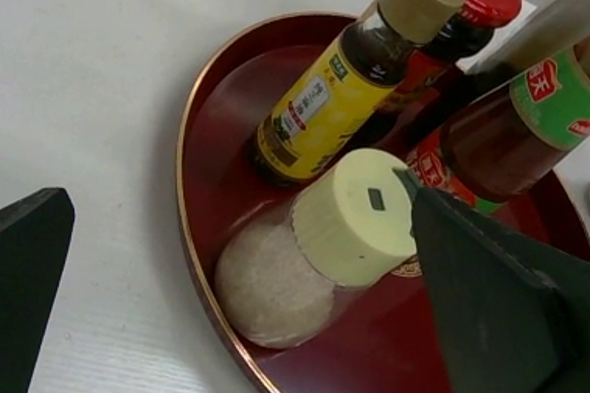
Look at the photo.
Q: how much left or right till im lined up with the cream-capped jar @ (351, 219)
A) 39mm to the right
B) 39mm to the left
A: A
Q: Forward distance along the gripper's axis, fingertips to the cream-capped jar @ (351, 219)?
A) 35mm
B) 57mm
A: A
